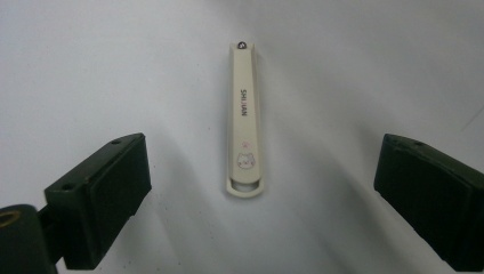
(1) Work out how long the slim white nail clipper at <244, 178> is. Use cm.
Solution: 7.0 cm
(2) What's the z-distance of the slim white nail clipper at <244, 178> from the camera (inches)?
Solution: 4.0 in
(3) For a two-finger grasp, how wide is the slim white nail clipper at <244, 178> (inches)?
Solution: 0.5 in
